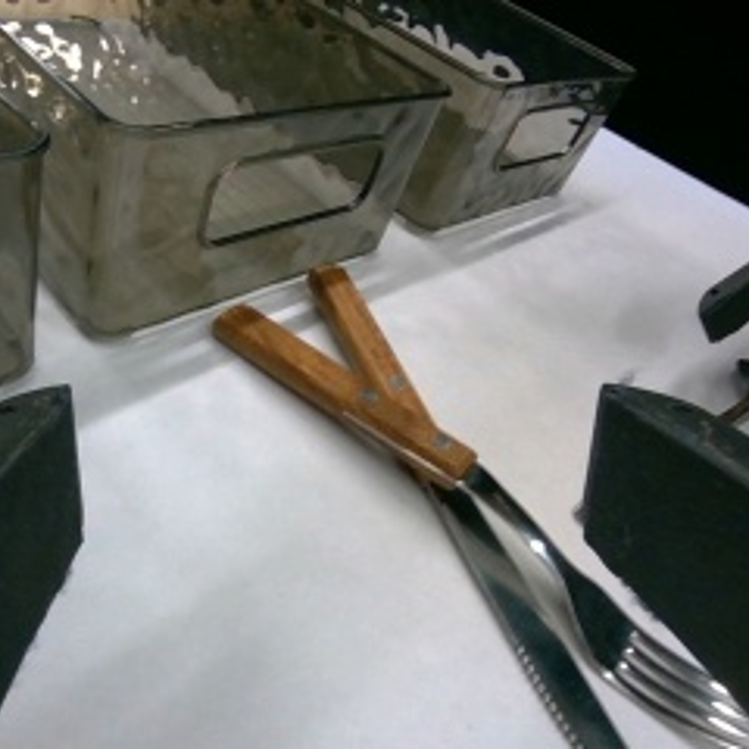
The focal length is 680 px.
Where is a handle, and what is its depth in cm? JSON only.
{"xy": [273, 351], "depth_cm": 22.6}
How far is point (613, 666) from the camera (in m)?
0.183
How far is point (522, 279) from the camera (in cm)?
33.2
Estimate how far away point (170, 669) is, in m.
0.156
